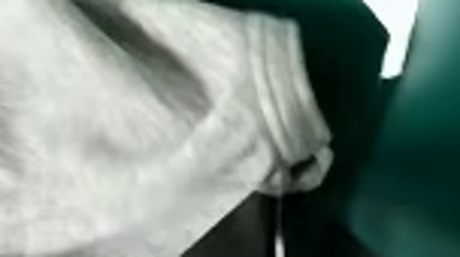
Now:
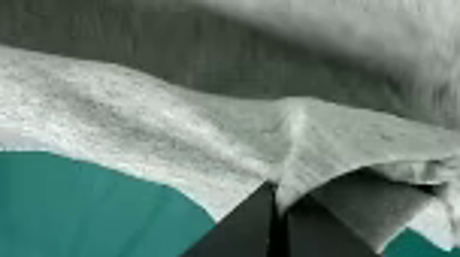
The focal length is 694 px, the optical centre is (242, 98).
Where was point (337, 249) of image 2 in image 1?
on the gripper
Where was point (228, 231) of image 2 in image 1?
on the gripper
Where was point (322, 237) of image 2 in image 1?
on the gripper
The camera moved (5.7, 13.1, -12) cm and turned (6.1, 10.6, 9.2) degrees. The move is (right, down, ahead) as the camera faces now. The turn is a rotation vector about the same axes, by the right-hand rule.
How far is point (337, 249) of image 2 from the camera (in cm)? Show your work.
In image 1: it moves with the camera, so can't triangulate
Estimated depth ≈ 12.7 cm
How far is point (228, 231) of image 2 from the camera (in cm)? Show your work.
In image 1: it moves with the camera, so can't triangulate
Estimated depth ≈ 13.5 cm
